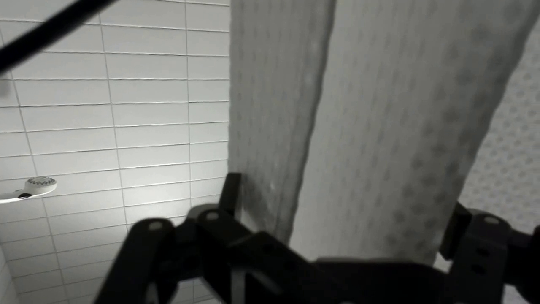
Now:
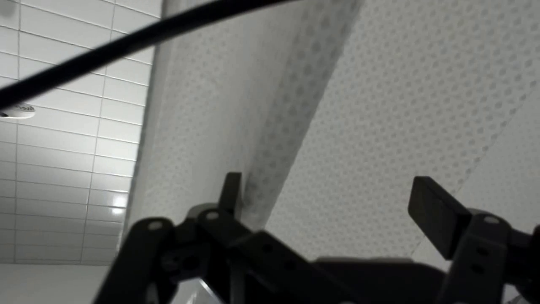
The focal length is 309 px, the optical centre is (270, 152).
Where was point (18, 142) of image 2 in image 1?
[48, 214]
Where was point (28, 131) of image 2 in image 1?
[55, 201]
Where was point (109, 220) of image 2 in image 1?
hidden
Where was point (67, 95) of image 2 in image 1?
[82, 156]
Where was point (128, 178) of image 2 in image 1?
hidden
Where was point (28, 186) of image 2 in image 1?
[69, 254]
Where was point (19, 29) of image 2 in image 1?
[19, 105]
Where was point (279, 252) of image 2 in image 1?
on the gripper
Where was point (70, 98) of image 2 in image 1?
[85, 158]
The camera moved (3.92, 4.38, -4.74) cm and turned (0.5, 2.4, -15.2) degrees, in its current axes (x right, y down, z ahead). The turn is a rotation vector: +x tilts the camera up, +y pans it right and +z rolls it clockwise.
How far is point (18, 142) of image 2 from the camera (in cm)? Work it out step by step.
Same point in image 1: (48, 214)
Lens distortion: small
With the camera's turn undone = (48, 214) rotated by (-0.5, -2.4, 15.2) degrees = (18, 155)
Parallax in y = 155 − 142 = 13 px
Pixels from centre = 155 − 152 = 3 px
Depth = (focal length × move down − pixels from centre × move ahead) ÷ parallax = (309 × 4.38 − 3 × (-4.74)) ÷ 13 = (1353.42 − (-14.22)) ÷ 13 = 1367.64 ÷ 13 = 105.2 cm
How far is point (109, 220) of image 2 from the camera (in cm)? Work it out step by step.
Same point in image 1: hidden, so can't triangulate
Depth by eye ≈ 127.2 cm
